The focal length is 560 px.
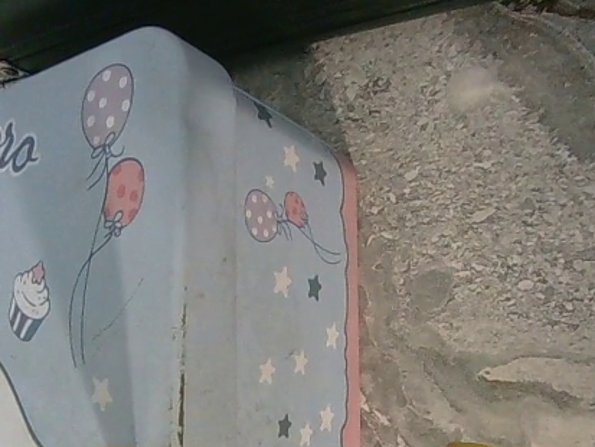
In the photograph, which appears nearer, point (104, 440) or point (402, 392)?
point (104, 440)

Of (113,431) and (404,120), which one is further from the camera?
(404,120)

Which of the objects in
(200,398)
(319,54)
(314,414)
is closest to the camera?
(200,398)

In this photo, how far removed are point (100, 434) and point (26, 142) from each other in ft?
0.207

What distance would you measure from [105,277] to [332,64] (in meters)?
0.106

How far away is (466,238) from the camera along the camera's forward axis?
14.5cm

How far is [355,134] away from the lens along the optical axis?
16.9 centimetres

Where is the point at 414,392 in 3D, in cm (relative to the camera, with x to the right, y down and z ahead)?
(3.0, 4.4, 14.4)

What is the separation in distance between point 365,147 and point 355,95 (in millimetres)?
17

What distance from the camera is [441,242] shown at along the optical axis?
14.9 centimetres

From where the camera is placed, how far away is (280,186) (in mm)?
128

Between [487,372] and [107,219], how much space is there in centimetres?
9.5

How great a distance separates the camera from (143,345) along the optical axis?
0.310ft

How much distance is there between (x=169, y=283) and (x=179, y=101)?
1.27 inches

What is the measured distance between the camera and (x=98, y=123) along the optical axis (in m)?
0.108

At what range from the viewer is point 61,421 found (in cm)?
10.2

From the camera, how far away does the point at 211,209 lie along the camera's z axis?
10.2cm

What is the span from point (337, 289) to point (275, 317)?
3.0 cm

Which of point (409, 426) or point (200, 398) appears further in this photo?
point (409, 426)

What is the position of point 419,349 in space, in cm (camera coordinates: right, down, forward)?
(3.2, 3.3, 14.6)

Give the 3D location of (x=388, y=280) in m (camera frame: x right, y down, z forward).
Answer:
(0.025, 0.016, 0.155)

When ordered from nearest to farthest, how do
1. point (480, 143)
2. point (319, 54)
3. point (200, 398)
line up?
point (200, 398), point (480, 143), point (319, 54)

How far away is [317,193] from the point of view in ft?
0.469
